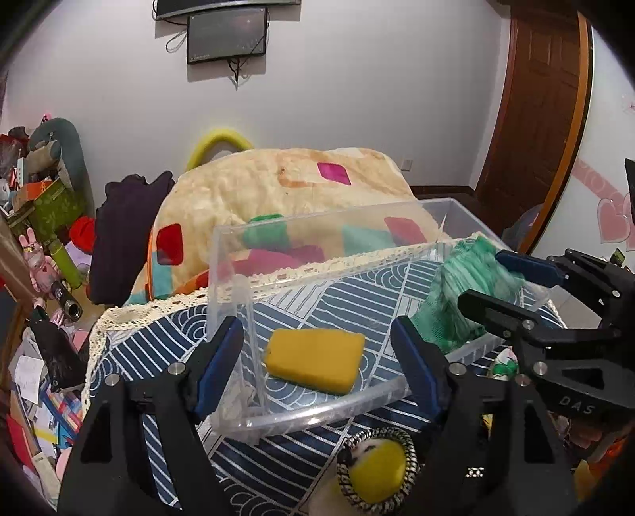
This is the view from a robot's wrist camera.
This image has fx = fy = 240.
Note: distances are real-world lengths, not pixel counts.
The spot at pixel (413, 410) and the spot at pixel (331, 270) are 16.1 cm apart.
The spot at pixel (391, 172) lies at a distance from the spot at pixel (236, 98) of about 92.7 cm.
The camera depth at the spot at pixel (391, 172) is 70.7 cm.
From where the picture was taken, the spot at pixel (413, 410) is about 14.7 cm away.
